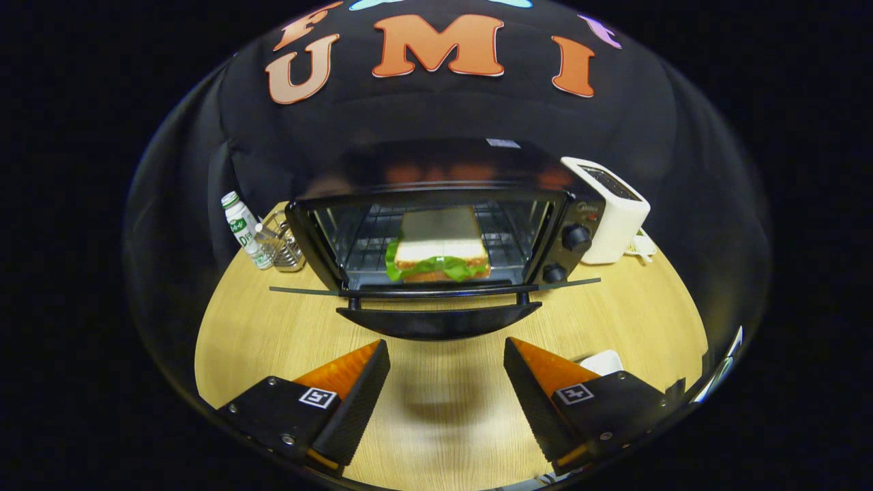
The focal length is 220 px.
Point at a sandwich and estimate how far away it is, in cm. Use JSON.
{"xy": [438, 253], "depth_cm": 21.0}
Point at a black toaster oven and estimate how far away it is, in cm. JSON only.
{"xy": [498, 178], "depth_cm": 18.5}
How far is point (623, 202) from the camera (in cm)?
24.6
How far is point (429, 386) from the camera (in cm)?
21.1
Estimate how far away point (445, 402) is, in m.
0.195
